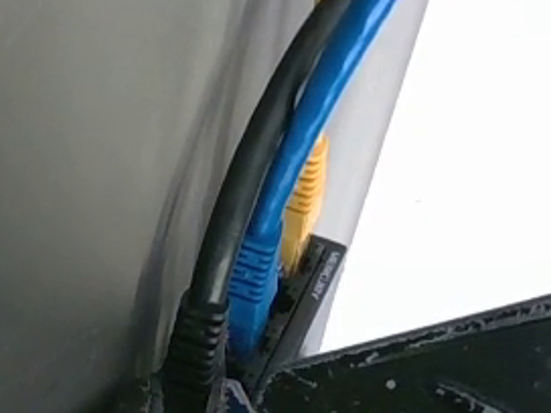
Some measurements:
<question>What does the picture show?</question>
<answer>A close-up of black, blue and yellow cable plugs at a small black device, next to a grey surface.</answer>
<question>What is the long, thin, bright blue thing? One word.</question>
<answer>Cable</answer>
<question>Is the black plug located at (197, 361) more in the foreground than the spot at (31, 345)? (Y/N)</question>
<answer>N</answer>
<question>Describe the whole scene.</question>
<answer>A black cable and a blue cable run down from the top of the view to plugs with ribbed sleeves, with a yellow plug partly hidden behind them. Beside the plugs is a black device with pale lettering on its edge. There is a grey surface on the left, a bright white area on the right, and a scuffed dark part at the lower right.</answer>
<question>Estimate the distance from the camera to the blue plug located at (262, 262). Report lengths in centimeters.</question>
<answer>16.0 centimetres</answer>
